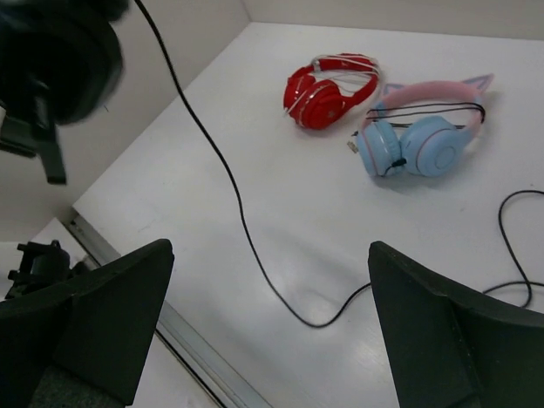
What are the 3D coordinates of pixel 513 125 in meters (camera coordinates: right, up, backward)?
(0.350, 0.115, -0.480)

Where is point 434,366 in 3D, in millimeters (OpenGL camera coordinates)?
(41, -41, -84)

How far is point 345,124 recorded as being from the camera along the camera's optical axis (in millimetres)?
612

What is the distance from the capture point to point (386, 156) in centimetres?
46.2

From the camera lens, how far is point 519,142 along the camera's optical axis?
0.462 metres

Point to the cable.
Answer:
[242,216]

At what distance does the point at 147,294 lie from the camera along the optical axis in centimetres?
12.4

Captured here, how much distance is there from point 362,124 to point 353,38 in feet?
1.016

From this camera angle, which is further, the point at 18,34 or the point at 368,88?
the point at 368,88

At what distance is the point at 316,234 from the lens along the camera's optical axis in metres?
0.513

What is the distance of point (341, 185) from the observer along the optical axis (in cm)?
54.4

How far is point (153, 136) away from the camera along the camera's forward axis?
2.764ft

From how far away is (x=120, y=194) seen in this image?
2.512 ft

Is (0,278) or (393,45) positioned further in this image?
(393,45)

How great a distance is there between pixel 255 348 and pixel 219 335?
2.47 inches

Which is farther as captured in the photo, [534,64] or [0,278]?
[534,64]

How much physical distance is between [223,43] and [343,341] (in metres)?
0.842

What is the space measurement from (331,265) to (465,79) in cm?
35.8
